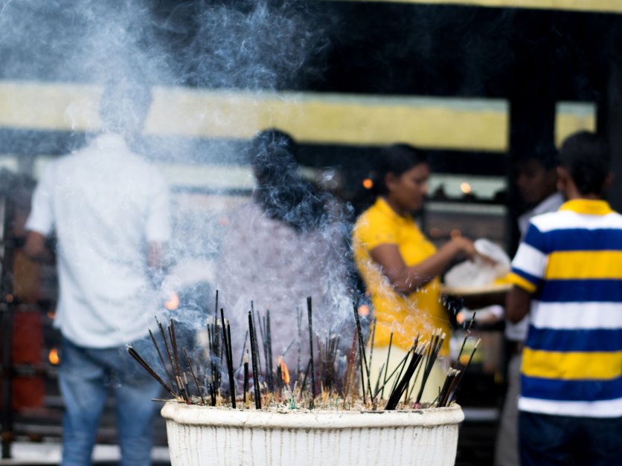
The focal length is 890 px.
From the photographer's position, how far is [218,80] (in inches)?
177

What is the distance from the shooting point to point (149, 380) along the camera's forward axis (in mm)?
3821

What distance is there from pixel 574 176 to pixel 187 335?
5.61 ft

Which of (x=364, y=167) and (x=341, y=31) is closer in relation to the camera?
(x=341, y=31)

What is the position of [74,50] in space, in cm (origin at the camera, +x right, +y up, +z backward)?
(-125, 97, -469)

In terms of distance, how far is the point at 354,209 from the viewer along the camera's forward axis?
5997 mm

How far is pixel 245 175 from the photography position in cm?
619

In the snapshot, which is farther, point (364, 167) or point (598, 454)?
point (364, 167)

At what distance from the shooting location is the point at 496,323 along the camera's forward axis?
6.37 meters

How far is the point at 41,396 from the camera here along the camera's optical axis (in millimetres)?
8394

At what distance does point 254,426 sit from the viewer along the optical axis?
7.46 feet

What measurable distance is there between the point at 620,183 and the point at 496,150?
16.9 feet

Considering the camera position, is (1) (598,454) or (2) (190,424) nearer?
(2) (190,424)

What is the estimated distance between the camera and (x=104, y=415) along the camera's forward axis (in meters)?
8.77

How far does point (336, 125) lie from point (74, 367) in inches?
222

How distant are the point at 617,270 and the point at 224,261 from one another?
5.12 ft

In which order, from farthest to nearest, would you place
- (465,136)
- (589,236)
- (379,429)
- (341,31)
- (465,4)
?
(465,136) → (341,31) → (465,4) → (589,236) → (379,429)

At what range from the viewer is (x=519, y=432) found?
3.52 m

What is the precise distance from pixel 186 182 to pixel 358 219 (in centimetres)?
198

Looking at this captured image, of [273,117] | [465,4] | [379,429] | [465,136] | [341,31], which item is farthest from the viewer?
[465,136]

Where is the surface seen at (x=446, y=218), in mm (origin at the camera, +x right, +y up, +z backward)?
(1657, 173, -10847)

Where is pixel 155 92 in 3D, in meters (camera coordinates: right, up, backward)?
(-1.04, 0.95, -5.97)

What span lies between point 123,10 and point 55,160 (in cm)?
96
